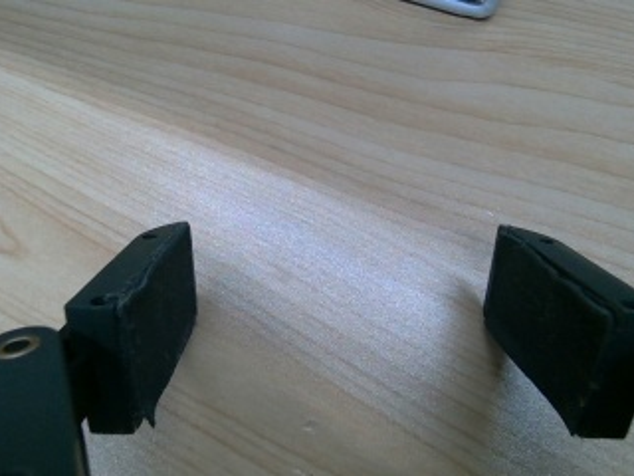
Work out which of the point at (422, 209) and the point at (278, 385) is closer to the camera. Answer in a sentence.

Of the point at (422, 209) and the point at (278, 385), nearest the camera position is the point at (278, 385).

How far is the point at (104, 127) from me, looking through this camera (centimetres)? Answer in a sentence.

The camera sees the point at (104, 127) at a depth of 13.1 cm.

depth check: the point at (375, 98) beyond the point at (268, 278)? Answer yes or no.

Yes.

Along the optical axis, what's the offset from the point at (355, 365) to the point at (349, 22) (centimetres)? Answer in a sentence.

The depth of the point at (349, 22) minus the depth of the point at (355, 365) comes out to 5.7 cm.

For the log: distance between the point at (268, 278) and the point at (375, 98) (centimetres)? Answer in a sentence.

A straight line from the point at (268, 278) to the point at (375, 98) would be 7.0 cm long.

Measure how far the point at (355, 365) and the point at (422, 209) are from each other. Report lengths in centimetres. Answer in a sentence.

The segment joining the point at (355, 365) and the point at (422, 209) has a length of 4.7 cm.

